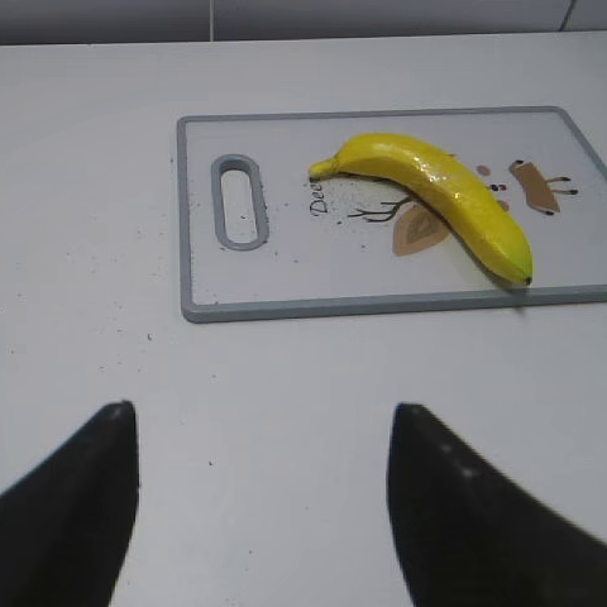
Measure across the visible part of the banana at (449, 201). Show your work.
Actual span ≈ 16.0 cm
Edges: (343, 146), (528, 243)
Apparent span = √((528 - 343)² + (243 - 146)²) = 209 px
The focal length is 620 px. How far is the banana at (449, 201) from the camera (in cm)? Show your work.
Distance = focal length × actual span / apparent span = 620 × 16.0 / 209 = 47.5 cm
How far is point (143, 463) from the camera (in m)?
0.352
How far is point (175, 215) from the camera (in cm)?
47.9
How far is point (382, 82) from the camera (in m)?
0.608
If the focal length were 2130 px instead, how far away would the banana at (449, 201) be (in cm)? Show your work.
Distance = focal length × actual span / apparent span = 2130 × 16.0 / 209 = 163.1 cm
